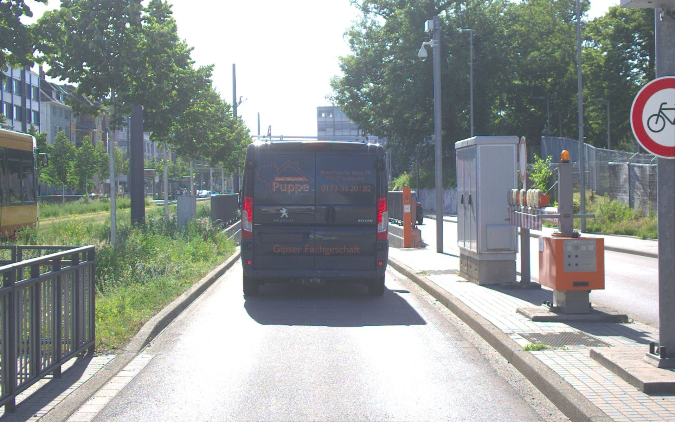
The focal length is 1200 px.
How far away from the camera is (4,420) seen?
7.46 m

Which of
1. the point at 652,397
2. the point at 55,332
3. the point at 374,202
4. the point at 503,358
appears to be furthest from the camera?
the point at 374,202

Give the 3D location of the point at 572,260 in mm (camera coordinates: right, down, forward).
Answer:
(2438, 542, 12363)

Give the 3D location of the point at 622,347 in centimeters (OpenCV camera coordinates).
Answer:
(227, 110, 951)

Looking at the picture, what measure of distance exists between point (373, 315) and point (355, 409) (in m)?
6.13

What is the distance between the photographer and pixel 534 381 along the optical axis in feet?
30.8

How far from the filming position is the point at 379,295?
16617 mm

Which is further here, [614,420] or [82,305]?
[82,305]

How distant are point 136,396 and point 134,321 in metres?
3.81

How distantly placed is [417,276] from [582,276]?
7901 mm

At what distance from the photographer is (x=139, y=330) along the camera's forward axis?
11.8 meters

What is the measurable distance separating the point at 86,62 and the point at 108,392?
51.6 ft

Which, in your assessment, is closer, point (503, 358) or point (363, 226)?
point (503, 358)

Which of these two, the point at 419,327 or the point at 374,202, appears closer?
the point at 419,327

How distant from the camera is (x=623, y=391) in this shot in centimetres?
814

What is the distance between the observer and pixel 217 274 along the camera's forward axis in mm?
19126

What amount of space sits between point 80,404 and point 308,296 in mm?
8367

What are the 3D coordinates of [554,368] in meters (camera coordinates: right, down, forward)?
(1.66, 1.21, 9.12)

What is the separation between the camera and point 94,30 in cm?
2360

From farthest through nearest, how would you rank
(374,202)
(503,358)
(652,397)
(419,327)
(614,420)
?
(374,202) > (419,327) > (503,358) > (652,397) > (614,420)

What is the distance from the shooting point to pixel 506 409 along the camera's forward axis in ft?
26.7

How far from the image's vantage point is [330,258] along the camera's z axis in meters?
15.8

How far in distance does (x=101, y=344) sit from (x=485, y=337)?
381cm
